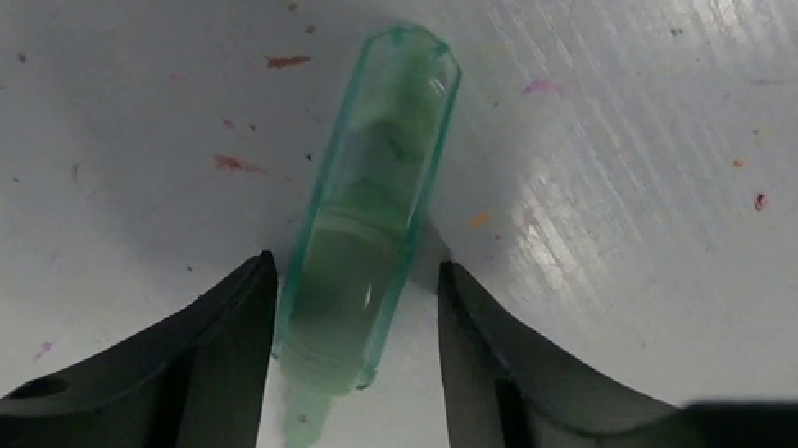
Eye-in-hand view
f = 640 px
Euclidean distance, fingertips → the translucent green pen at x=361, y=212 (cm)? Return JSON. -> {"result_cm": 2.4}
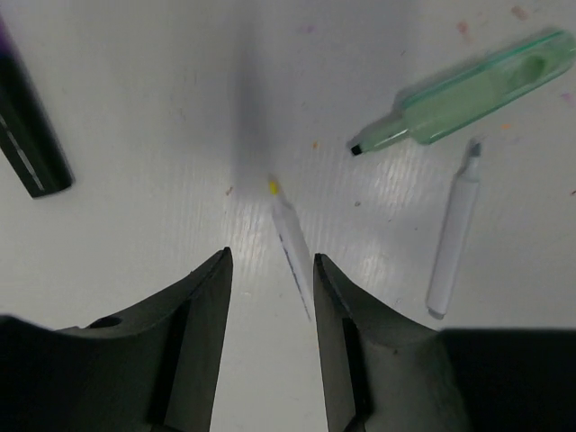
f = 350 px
Euclidean distance, fingertips → the pale yellow-white pen at x=290, y=241 (cm)? Return JSON. -> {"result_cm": 6.9}
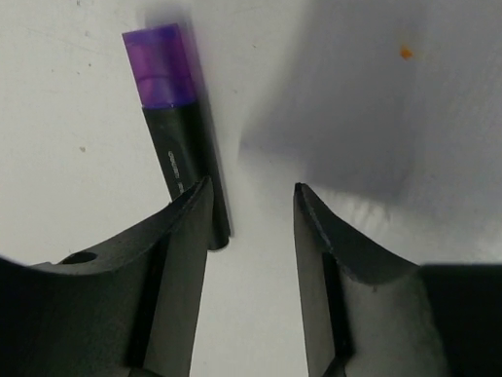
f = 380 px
Euclidean distance, fingertips → the black pen at x=180, y=138 (cm)? Return JSON. -> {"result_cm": 4.0}
